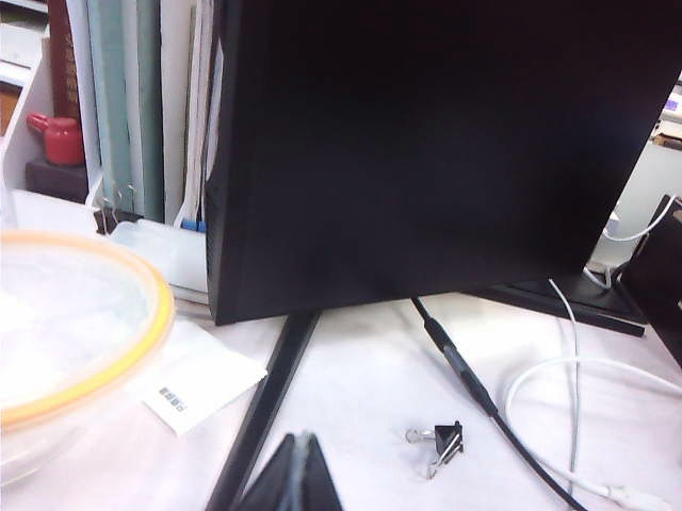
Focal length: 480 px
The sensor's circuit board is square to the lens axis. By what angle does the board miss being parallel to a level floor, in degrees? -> 62
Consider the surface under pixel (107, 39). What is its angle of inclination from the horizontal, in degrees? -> 86
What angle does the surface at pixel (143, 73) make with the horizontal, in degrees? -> 86
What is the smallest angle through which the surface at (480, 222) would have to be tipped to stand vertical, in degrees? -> 3
